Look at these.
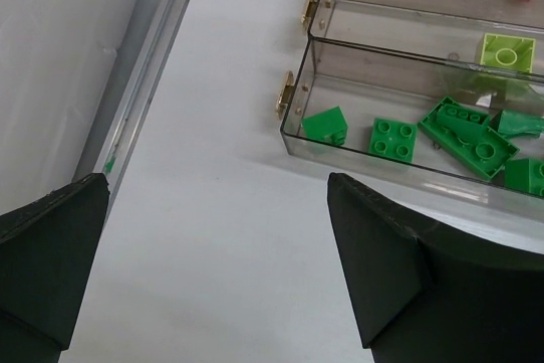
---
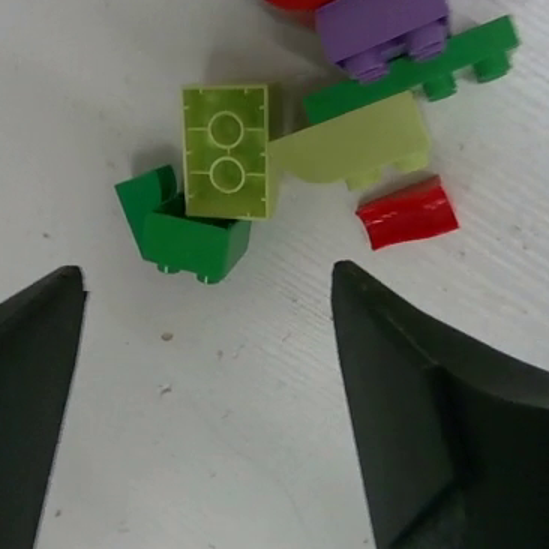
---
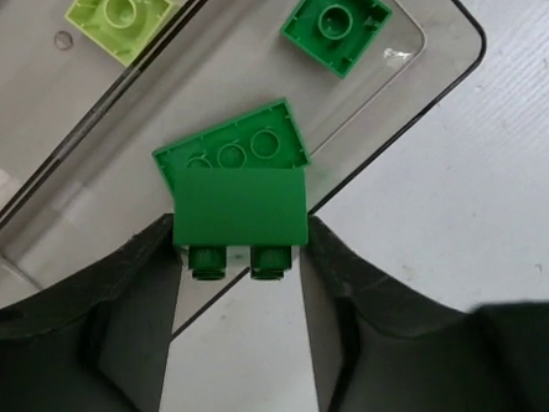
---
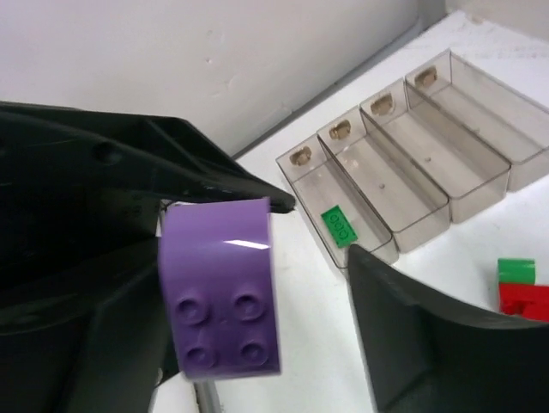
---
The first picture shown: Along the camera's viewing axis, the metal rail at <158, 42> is forty-two centimetres out.
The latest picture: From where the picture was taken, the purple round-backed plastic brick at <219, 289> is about ten centimetres away.
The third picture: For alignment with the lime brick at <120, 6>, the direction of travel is left.
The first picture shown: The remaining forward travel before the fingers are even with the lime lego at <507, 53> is fourteen centimetres.
